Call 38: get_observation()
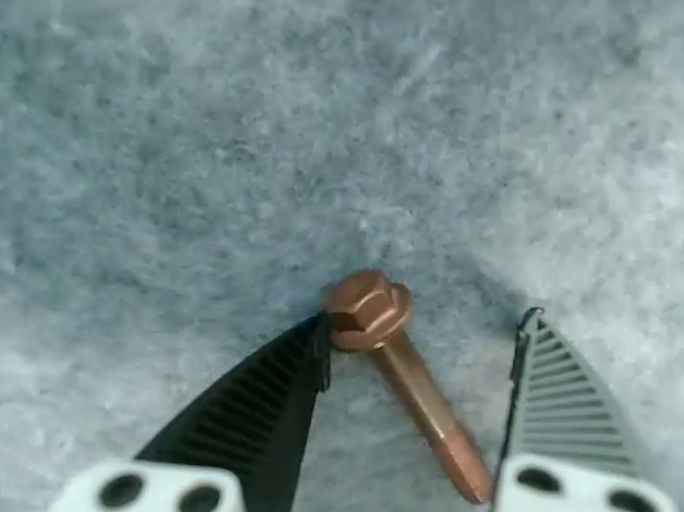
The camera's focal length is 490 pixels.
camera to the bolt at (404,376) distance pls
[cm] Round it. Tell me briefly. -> Its depth is about 12 cm.
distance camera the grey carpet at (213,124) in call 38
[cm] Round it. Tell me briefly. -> About 11 cm.
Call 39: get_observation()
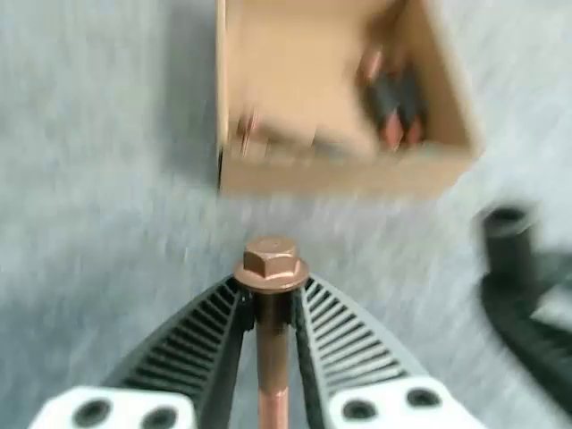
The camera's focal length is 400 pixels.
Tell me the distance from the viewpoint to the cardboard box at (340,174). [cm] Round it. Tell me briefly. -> Estimated at 24 cm.
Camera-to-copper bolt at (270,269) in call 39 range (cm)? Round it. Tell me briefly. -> Close to 11 cm.
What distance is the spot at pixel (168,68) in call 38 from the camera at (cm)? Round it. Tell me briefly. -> 11 cm.
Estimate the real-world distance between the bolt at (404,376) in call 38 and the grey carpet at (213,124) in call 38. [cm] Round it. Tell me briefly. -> Around 7 cm.
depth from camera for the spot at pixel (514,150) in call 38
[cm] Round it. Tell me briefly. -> It's 12 cm away.
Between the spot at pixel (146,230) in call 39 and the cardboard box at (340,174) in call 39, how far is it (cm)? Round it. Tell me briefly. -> It's about 12 cm.
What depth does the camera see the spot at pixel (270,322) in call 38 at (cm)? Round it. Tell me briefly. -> I'd estimate 12 cm.
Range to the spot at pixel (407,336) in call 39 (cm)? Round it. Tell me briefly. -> It's about 23 cm away.
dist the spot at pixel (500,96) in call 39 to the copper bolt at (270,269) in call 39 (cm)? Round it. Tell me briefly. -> Best guess: 30 cm.
